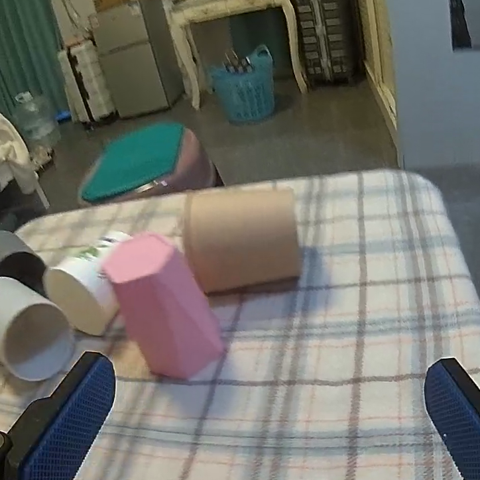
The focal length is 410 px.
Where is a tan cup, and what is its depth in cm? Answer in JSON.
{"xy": [240, 237], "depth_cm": 30.4}
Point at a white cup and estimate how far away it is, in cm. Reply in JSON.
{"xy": [30, 335], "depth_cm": 30.2}
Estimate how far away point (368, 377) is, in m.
0.255
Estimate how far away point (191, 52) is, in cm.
242.6
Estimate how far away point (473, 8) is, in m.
1.066
